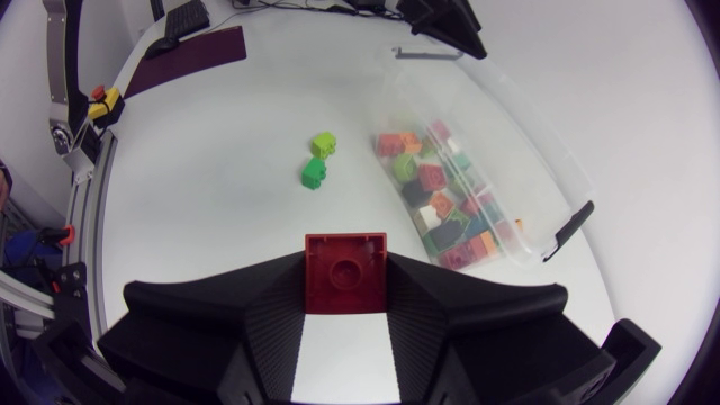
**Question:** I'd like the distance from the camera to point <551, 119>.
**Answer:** 0.424m.

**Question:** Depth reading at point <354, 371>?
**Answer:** 0.238m.

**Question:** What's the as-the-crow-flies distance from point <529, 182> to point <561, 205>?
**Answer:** 0.060m.

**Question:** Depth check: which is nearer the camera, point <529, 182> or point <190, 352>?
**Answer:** Point <190, 352>.

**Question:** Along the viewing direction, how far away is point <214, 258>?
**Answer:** 0.287m.

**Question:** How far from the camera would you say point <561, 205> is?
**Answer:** 0.243m.

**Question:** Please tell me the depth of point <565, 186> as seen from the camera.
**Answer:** 0.235m.

